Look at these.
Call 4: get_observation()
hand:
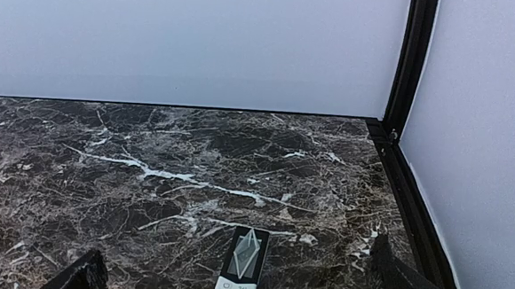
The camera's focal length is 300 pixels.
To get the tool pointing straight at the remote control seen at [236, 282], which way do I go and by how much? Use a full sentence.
You point straight at the remote control seen at [236, 282] after moving 0.001 metres right and 0.109 metres down.

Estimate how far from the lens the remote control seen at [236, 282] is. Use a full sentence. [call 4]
The remote control seen at [236, 282] is at a depth of 0.200 metres.

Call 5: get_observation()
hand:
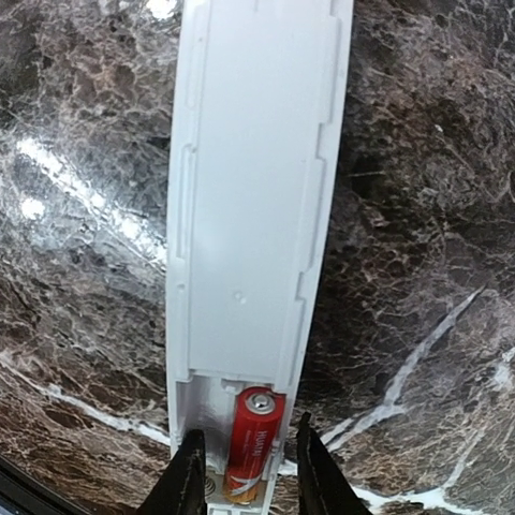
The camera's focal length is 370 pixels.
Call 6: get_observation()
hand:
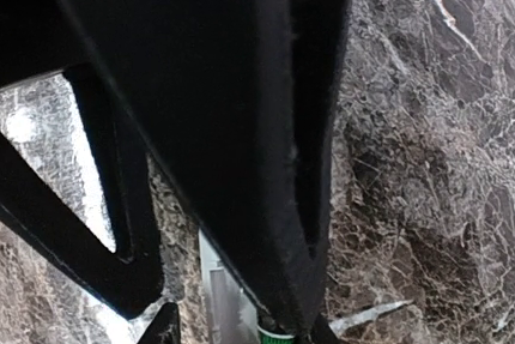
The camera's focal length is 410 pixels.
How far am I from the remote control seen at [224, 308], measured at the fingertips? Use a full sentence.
The gap from the gripper tips to the remote control seen at [224, 308] is around 0.007 metres.

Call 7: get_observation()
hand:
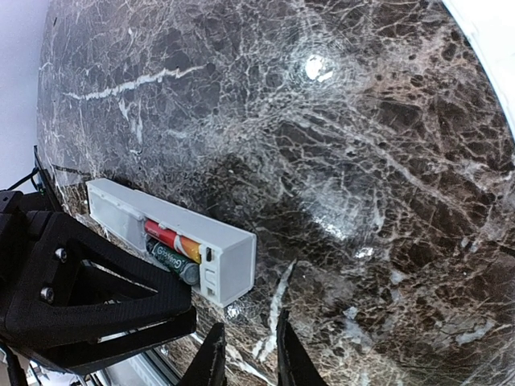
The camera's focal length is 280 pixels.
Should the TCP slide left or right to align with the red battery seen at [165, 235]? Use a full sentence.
The lateral correction needed for the red battery seen at [165, 235] is to the left.

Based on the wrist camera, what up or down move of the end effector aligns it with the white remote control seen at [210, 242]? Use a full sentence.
The TCP, moving up or down in the tool frame to center on the white remote control seen at [210, 242], needs to go 0.024 metres up.

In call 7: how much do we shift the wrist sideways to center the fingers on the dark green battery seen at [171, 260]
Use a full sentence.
Measured sideways from the fingers, the position of the dark green battery seen at [171, 260] is 0.037 metres left.

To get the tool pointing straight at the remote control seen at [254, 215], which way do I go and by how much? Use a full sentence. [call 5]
Depth aside, aligning with the remote control seen at [254, 215] needs a move of 0.001 metres right and 0.067 metres up.

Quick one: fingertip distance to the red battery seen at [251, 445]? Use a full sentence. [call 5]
From the fingertips, the distance to the red battery seen at [251, 445] comes to 0.015 metres.

